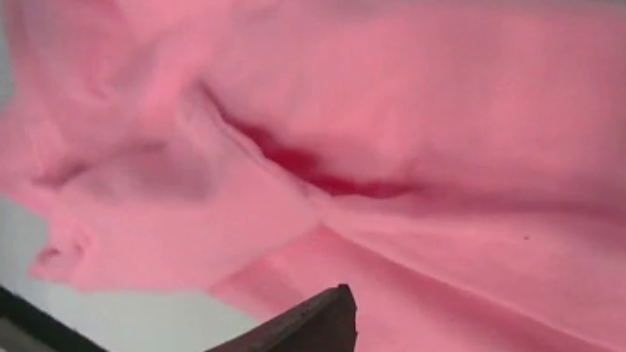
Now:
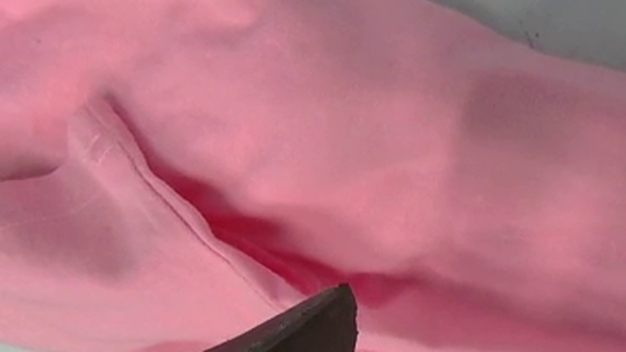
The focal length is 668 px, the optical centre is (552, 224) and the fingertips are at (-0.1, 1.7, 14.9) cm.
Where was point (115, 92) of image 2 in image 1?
[203, 77]
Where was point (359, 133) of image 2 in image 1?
[357, 65]
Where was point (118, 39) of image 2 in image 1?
[204, 38]
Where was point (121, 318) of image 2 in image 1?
[209, 245]
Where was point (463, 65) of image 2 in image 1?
[422, 7]
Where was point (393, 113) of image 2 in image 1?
[380, 51]
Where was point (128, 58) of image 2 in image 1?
[210, 49]
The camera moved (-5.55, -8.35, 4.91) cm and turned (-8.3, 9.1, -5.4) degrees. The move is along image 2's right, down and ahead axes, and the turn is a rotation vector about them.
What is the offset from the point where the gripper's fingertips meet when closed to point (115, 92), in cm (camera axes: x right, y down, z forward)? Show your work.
In image 1: (203, 77)
Lens distortion: small
Without the rotation = (203, 77) rotated by (8.3, -9.1, 5.4) degrees = (55, -94)
Shift in y = -94 - 92 = -186 px
Pixels from centre = -94 - 224 = -318 px
Depth = (focal length * move down - pixels from centre * move ahead) / shift = (668 * (-8.35) - (-318) * 4.91) / (-186) = (-5577.8 - (-1561.38)) / (-186) = -4016.42 / (-186) = 21.6 cm
Right of the camera ~ -14.3 cm
Down from the camera ~ -4.3 cm
Offset = (right, down, depth) - fingertips = (-14.3, -4.3, 21.6) - (-0.1, 1.7, 14.9) = (-14.2, -6.0, 6.7) cm
Between the fingers? no
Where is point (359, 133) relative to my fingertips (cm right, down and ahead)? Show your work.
In image 1: (357, 65)
Lens distortion: small
Without the rotation = (357, 65) rotated by (8.3, -9.1, 5.4) degrees = (245, -81)
Shift in y = -81 - 133 = -214 px
Pixels from centre = -81 - 224 = -305 px
Depth = (focal length * move down - pixels from centre * move ahead) / shift = (668 * (-8.35) - (-305) * 4.91) / (-214) = (-5577.8 - (-1497.55)) / (-214) = -4080.25 / (-214) = 19.1 cm
Right of the camera = (x - centre x) * depth / focal length = (359 - 552) * 19.1 / 668 = -5.5 cm
Down from the camera = (y - centre y) * depth / focal length = (133 - 224) * 19.1 / 668 = -2.6 cm
Offset = (right, down, depth) - fingertips = (-5.5, -2.6, 19.1) - (-0.1, 1.7, 14.9) = (-5.4, -4.3, 4.2) cm
Between the fingers? no
